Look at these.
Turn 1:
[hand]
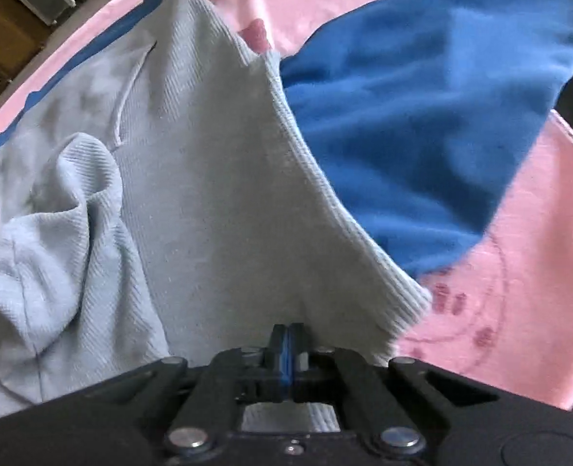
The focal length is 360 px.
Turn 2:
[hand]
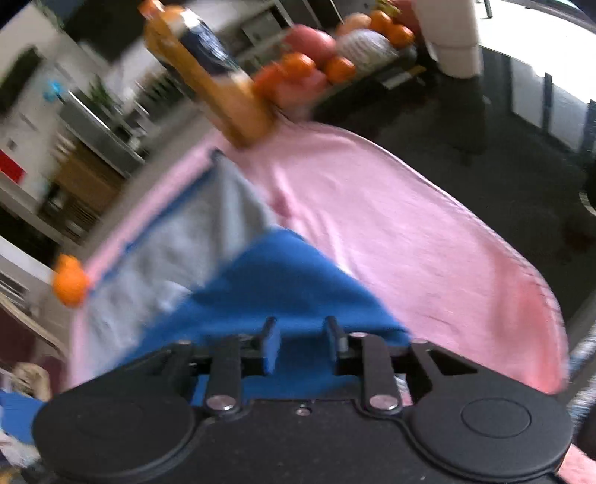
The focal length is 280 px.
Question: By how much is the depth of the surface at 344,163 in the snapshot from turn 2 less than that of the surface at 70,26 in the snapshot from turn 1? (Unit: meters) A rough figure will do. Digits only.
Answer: 1.24

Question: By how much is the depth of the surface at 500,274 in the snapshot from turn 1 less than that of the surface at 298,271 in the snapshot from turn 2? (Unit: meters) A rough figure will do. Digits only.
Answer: 0.07

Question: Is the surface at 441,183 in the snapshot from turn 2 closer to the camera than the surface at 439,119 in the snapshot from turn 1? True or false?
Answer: false

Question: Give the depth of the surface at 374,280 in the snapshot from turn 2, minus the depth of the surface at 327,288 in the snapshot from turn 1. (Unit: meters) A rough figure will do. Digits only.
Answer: 0.07

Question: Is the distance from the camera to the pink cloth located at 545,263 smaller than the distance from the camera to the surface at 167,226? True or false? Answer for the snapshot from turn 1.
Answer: true

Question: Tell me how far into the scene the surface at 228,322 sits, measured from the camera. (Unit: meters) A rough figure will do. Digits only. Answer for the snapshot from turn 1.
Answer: 0.16

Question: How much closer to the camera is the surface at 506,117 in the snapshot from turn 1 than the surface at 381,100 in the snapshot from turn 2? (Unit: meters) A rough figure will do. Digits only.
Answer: 0.18

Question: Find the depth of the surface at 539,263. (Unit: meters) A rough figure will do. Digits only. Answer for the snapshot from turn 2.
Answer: 0.15

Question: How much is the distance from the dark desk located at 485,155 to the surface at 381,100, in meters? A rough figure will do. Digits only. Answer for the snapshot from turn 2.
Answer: 0.17

